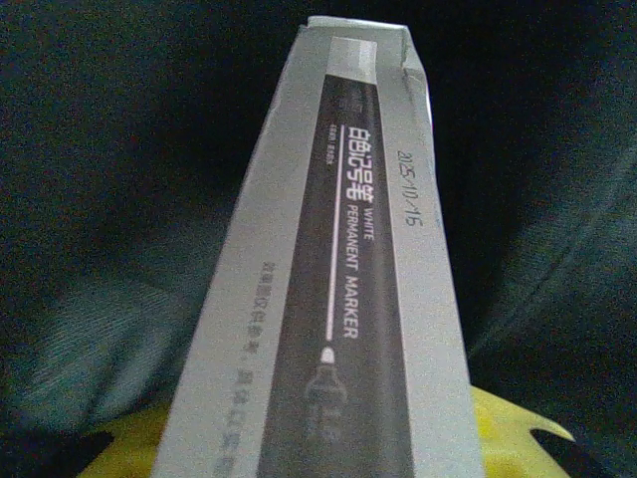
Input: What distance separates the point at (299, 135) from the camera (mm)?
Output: About 85 millimeters.
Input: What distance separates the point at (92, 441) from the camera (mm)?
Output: About 66 millimeters.
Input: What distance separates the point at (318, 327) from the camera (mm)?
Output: About 61 millimeters.
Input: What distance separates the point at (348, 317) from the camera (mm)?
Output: About 62 millimeters.
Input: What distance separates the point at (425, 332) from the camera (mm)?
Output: About 62 millimeters.
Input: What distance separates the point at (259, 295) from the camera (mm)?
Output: About 63 millimeters.
